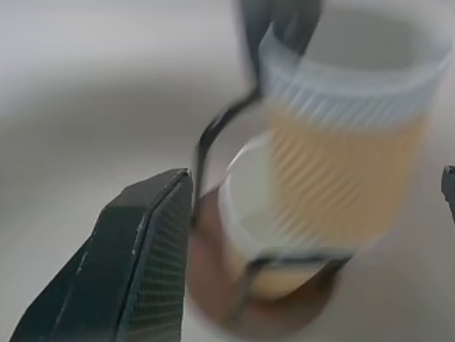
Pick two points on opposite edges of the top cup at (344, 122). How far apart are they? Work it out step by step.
Actual size ≈ 6.2 cm
Endpoints: (265, 97), (420, 146)
Size in the image = √((420 − 265)² + (146 − 97)²) = 163 px
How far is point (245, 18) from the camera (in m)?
0.20
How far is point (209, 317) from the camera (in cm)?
32.3
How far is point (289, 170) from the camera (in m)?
0.21
